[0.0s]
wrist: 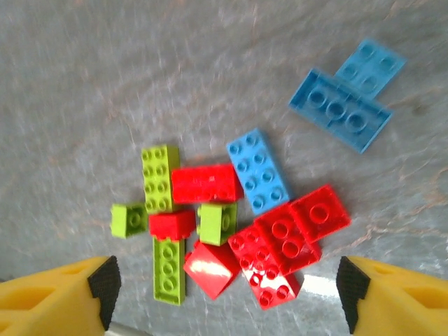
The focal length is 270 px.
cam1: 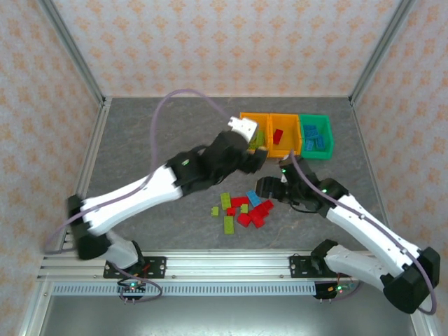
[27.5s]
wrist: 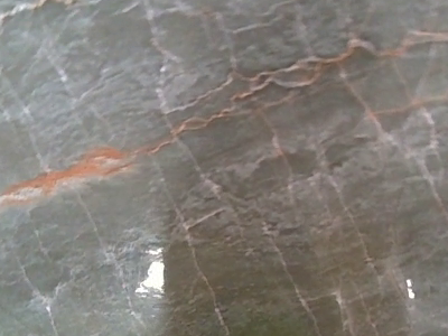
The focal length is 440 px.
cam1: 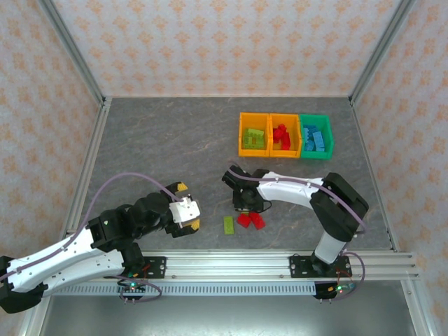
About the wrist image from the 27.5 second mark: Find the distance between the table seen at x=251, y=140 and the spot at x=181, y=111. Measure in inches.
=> About 0.6 inches.
